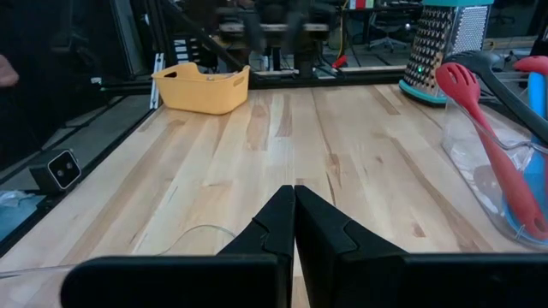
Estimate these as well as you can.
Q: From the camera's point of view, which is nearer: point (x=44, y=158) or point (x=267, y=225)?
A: Going with point (x=267, y=225).
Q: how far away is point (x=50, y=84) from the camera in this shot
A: Close to 236.7 cm.
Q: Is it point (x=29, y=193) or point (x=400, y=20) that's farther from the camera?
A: point (x=400, y=20)
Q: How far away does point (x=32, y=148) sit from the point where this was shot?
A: Looks like 215.5 cm.
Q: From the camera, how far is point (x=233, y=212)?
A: Close to 33.5 cm.
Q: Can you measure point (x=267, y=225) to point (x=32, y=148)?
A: I get 281.5 cm.
